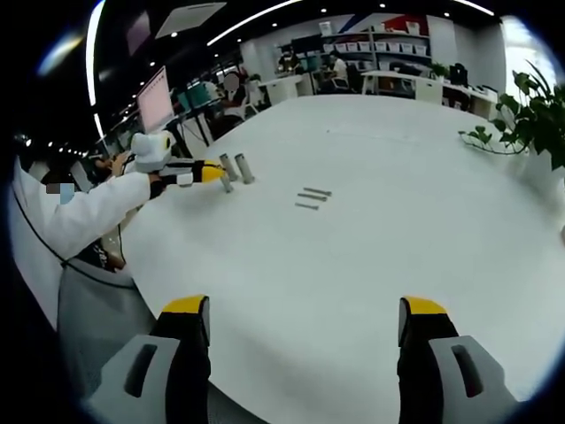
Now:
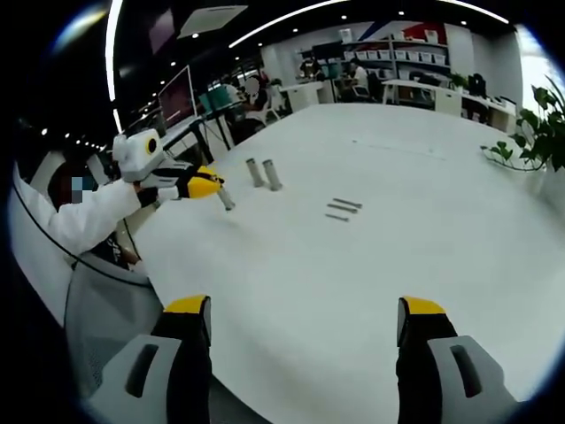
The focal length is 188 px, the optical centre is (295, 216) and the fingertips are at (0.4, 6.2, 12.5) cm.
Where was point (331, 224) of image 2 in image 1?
[301, 214]
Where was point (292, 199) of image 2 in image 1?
[265, 191]
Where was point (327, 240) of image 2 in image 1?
[297, 229]
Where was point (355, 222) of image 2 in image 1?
[325, 210]
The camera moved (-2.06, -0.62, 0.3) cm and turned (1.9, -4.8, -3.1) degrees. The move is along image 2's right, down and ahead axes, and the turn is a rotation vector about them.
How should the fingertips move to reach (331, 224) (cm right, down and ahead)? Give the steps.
Same point in image 1: (301, 214)
Lens distortion: small
With the camera's turn undone = (301, 214) rotated by (-1.9, 4.8, 3.1) degrees = (317, 221)
Disparity in x = 317 - 331 = -14 px
Pixels from centre = 317 - 295 = 22 px
Depth = (focal length × move right - pixels from centre × move ahead) / disparity = (188 × (-2.06) - 22 × 0.3) / (-14) = (-387.28 - 6.6) / (-14) = -393.88 / (-14) = 28.1 cm
Right of the camera = (x - centre x) × depth / focal length = (331 - 295) × 28.1 / 188 = 5.4 cm
Down from the camera = (y - centre y) × depth / focal length = (224 - 216) × 28.1 / 188 = 1.2 cm
From the fingertips = (right, down, depth) - fingertips = (5.4, 1.2, 28.1) - (0.4, 6.2, 12.5) = (5.0, -5.0, 15.6) cm
Between the fingers? no
